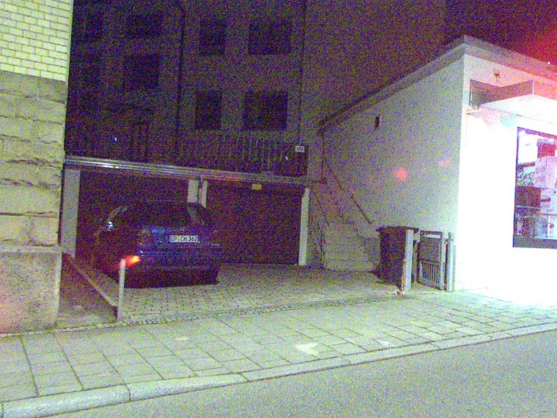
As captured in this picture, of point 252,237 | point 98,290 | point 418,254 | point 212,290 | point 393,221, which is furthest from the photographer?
point 252,237

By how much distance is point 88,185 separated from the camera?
1211cm

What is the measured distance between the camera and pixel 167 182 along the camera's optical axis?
12685 mm

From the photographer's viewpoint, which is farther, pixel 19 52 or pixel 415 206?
pixel 415 206

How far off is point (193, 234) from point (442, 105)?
16.7 feet

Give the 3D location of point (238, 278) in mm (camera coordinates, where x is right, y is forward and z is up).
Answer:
(-710, 9254, -1203)

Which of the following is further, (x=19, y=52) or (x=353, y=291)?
(x=353, y=291)

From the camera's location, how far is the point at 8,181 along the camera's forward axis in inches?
216

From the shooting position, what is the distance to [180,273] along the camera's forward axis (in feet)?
31.6

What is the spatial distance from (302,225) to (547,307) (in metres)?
7.35

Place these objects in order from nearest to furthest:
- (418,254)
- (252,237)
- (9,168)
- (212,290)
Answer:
(9,168)
(212,290)
(418,254)
(252,237)

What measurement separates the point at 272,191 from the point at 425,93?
4.97 m

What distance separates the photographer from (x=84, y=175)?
39.5 ft

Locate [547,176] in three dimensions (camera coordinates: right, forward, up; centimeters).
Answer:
(580, 1081, 66)

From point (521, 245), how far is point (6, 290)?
8.76m

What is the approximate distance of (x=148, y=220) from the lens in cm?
803

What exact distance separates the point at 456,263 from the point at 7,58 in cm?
737

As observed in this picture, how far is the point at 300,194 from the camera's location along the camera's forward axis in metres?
13.9

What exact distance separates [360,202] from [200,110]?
11351 millimetres

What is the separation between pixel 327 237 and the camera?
13.0 m

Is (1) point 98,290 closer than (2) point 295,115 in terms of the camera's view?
Yes

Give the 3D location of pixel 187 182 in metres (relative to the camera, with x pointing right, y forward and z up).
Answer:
(-2.27, 12.82, 0.63)

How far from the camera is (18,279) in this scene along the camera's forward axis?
545 cm
